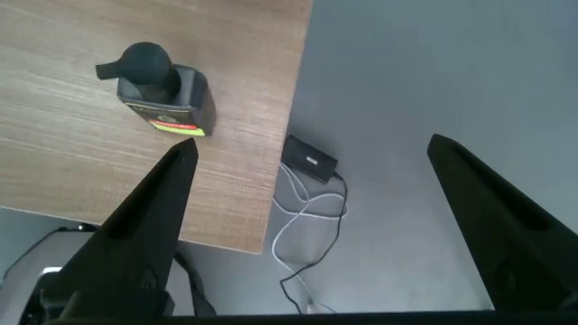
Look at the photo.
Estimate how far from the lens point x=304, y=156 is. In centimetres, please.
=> around 108.1 centimeters
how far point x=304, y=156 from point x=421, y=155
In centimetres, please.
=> around 47.8 centimeters
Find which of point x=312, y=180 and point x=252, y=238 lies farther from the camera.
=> point x=312, y=180
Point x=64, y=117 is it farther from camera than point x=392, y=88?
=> no
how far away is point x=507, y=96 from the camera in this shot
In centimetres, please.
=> around 125.7 centimeters
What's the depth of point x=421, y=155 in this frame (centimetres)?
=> around 117.1 centimeters
